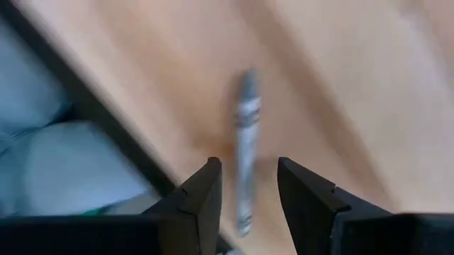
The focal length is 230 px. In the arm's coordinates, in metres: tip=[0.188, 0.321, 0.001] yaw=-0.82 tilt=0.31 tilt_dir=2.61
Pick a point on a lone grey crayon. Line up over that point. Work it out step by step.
Lone grey crayon: pixel (247, 134)
Going straight down, the gripper lands at: (256, 157)
Error right in the picture ≈ -0.004 m
Error up in the picture ≈ 0.013 m
Picture right, in the arm's axes = (cos(yaw), sin(yaw)) = (cos(-0.82), sin(-0.82)) = (0.682, -0.731)
Picture up, in the arm's axes = (-sin(yaw), cos(yaw)) = (0.731, 0.682)
Move = error right × picture right + error up × picture up = -0.004 × (0.682, -0.731) + 0.013 × (0.731, 0.682) = (0.007, 0.012) m
New position = tip + move = (0.188, 0.321) + (0.007, 0.012) = (0.195, 0.333) m
Length of the move = √(0.007² + 0.012²) = 0.014 m
Lined up before the move (within 0.02 m)? 0.014 < 0.02, so yes
